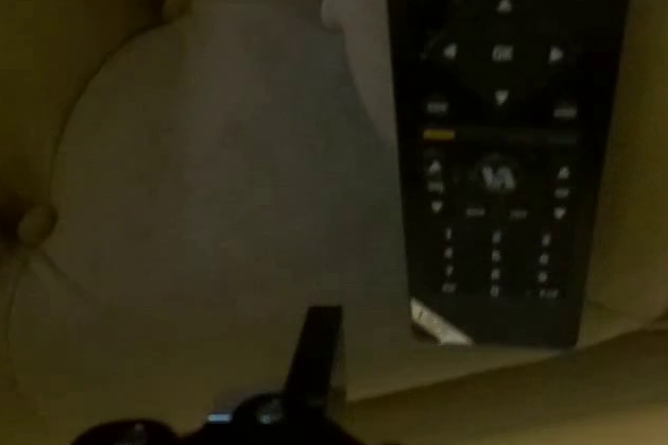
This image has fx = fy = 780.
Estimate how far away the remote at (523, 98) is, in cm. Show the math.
Physical size ~ 5.4 cm
Edges: (394, 98), (615, 98)
Size in the image = 615 - 394 = 221 px
Depth = focal length * physical size / size in the image = 780 * 5.4 / 221 = 19.1 cm
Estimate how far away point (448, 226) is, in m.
0.222
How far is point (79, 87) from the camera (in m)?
0.356
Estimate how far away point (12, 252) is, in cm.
32.7
